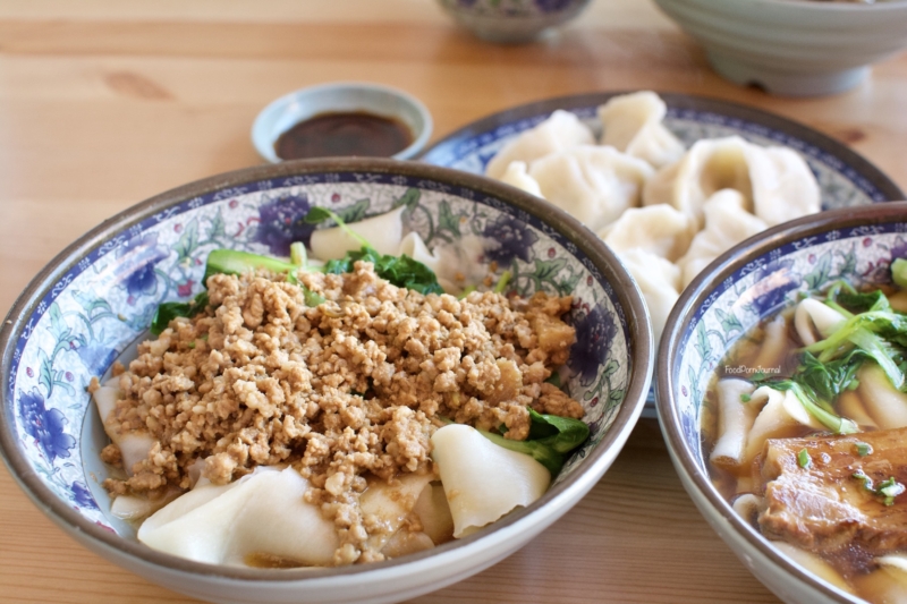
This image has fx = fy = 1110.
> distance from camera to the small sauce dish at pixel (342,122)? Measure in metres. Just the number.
0.541
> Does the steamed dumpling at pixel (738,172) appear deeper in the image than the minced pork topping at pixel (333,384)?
yes
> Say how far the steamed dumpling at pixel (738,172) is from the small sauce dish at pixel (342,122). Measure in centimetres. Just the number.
19.2
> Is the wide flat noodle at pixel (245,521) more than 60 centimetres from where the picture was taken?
no
